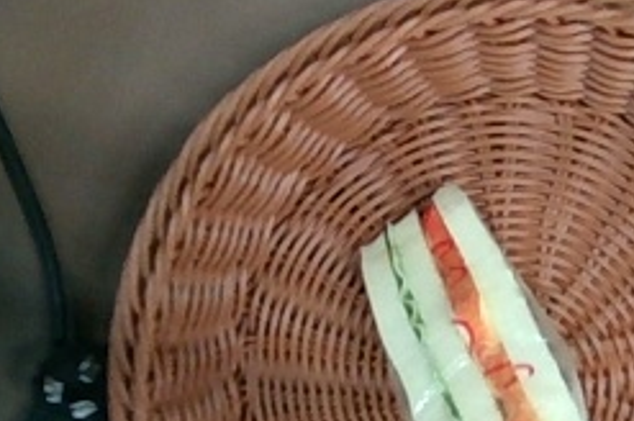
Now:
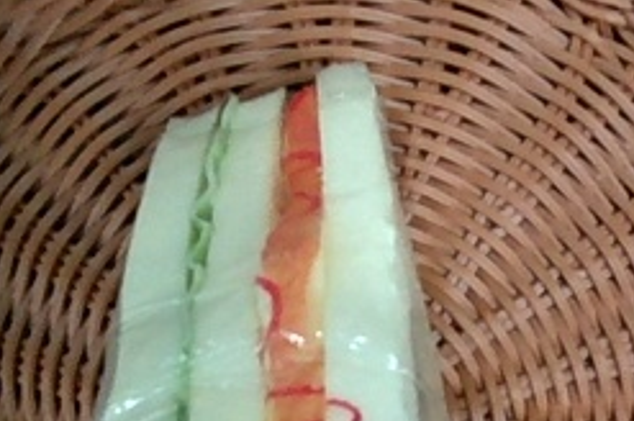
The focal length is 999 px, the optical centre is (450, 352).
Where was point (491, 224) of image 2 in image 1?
[551, 237]
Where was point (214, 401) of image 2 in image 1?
[461, 387]
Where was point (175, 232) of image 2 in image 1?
[397, 311]
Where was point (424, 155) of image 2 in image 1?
[501, 201]
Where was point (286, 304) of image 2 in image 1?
[474, 328]
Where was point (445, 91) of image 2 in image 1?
[499, 172]
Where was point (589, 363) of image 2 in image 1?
out of view
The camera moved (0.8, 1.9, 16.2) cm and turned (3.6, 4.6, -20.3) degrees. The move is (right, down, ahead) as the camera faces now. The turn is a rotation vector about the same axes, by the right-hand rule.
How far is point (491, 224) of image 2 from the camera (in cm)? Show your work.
Match in image 1: (551, 237)
Lens distortion: small
Corrected for the turn = (551, 237) rotated by (-3.6, -4.6, 20.3) degrees = (494, 327)
Disparity in y = 327 - 224 = 103 px
Pixels from centre = 327 - 352 = -25 px
Depth = (focal length · move down - pixels from centre · move ahead) / disparity = (999 · 1.9 - (-25) · 16.2) / 103 = (1898.1 - (-405)) / 103 = 2303.1 / 103 = 22.4 cm
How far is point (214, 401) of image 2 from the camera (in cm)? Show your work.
Match in image 1: (461, 387)
Lens distortion: small
Corrected for the turn = (461, 387) rotated by (-3.6, -4.6, 20.3) degrees = (358, 437)
Disparity in x = 358 - 214 = 144 px
Pixels from centre = 358 - 450 = -92 px
Depth = (focal length · move right - pixels from centre · move ahead) / disparity = (999 · 0.8 - (-92) · 16.2) / 144 = (799.2 - (-1490.4)) / 144 = 2289.6 / 144 = 15.9 cm
